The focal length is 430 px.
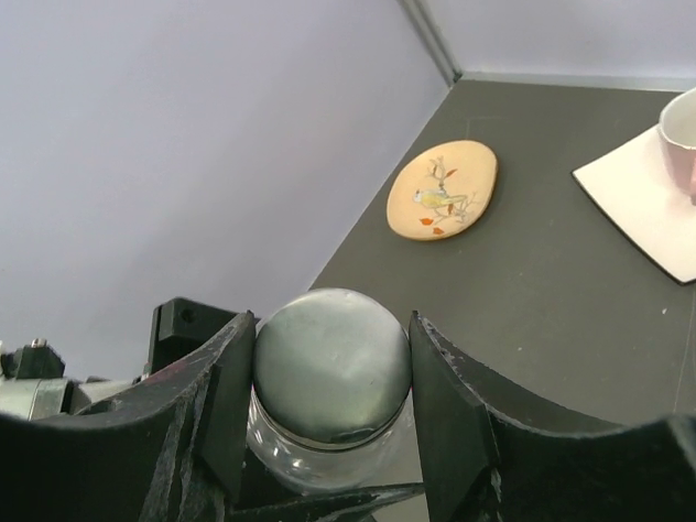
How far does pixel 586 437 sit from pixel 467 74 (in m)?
0.954

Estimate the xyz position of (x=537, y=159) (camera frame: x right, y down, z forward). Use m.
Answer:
(0.295, -0.158, 0.667)

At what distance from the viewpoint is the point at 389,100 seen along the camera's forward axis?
2.790ft

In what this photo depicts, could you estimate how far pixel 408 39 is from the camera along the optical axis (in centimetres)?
82.8

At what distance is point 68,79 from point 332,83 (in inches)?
15.91

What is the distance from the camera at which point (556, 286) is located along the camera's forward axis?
55.6cm

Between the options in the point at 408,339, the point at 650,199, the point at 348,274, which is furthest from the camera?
the point at 348,274

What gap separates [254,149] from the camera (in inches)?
28.56

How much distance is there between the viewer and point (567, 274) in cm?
55.5

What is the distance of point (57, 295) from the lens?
62.5cm

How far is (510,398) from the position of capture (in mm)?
80

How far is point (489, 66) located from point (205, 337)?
2.711 feet

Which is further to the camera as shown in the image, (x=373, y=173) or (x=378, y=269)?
(x=373, y=173)

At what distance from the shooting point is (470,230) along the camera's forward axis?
2.222ft

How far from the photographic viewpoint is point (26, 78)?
1.726 feet

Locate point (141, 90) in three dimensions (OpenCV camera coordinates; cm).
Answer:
(-29.0, -23.9, 60.1)

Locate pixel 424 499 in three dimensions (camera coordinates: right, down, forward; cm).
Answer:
(9.4, 29.4, 52.5)

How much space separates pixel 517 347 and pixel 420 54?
610 mm

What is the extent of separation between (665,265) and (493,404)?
515 mm

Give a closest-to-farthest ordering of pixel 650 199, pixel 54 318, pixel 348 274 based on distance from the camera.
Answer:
pixel 650 199
pixel 54 318
pixel 348 274

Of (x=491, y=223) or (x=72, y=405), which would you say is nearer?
(x=72, y=405)

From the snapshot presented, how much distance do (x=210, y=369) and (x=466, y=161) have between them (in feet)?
2.316

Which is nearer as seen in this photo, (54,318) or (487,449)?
(487,449)
